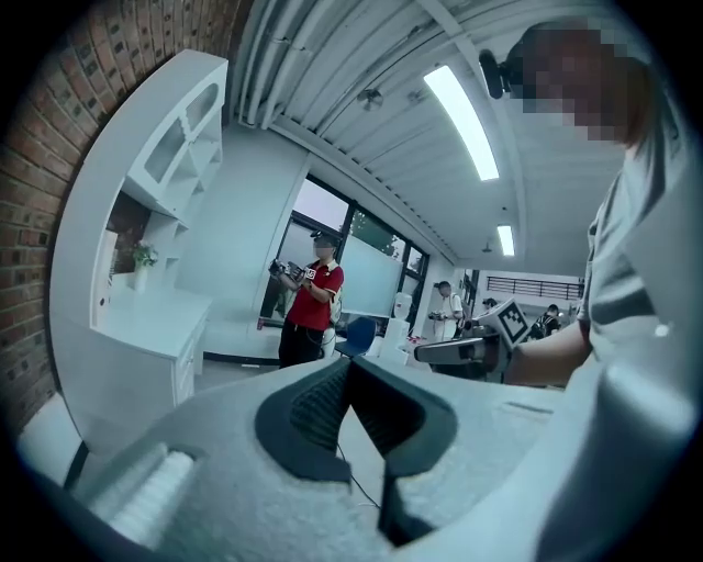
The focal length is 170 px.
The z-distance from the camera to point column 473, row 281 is 4.15 m.
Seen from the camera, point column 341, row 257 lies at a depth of 2.52 m.
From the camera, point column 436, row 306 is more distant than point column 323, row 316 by 2.36 m.
